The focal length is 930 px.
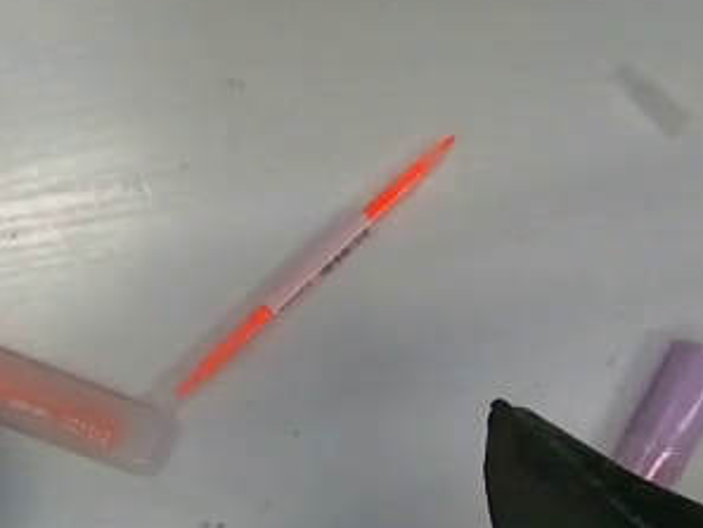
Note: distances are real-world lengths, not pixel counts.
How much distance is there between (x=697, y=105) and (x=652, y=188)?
37 millimetres

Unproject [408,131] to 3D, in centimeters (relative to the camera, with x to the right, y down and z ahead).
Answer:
(2.0, -4.8, 34.7)

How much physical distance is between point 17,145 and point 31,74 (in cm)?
2.5

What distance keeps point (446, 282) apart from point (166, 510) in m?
0.132

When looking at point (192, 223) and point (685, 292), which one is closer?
point (192, 223)

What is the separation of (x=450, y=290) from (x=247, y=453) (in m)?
0.097

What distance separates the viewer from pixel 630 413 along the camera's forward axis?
36.8cm

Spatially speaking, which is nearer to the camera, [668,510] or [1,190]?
[668,510]

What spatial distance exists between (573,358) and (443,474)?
0.067 meters

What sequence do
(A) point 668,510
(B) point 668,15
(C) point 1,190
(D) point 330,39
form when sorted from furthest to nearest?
(B) point 668,15
(D) point 330,39
(C) point 1,190
(A) point 668,510

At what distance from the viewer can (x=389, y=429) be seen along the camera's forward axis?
13.66 inches

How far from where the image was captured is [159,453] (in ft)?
1.063

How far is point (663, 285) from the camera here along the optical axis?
0.370m

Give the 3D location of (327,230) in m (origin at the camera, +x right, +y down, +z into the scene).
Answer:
(-0.009, -0.012, 0.341)

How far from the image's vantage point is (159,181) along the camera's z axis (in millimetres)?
327

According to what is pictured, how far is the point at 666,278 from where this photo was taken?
37.0 centimetres

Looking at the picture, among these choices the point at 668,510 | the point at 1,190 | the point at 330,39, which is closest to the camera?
the point at 668,510

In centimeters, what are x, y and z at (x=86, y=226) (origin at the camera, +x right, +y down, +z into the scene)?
(-9.3, -1.3, 32.2)

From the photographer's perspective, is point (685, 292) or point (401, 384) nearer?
point (401, 384)

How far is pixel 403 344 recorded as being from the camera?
13.69 inches

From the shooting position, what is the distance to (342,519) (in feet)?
1.127

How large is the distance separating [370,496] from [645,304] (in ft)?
0.423

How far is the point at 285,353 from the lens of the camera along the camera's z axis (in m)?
0.338
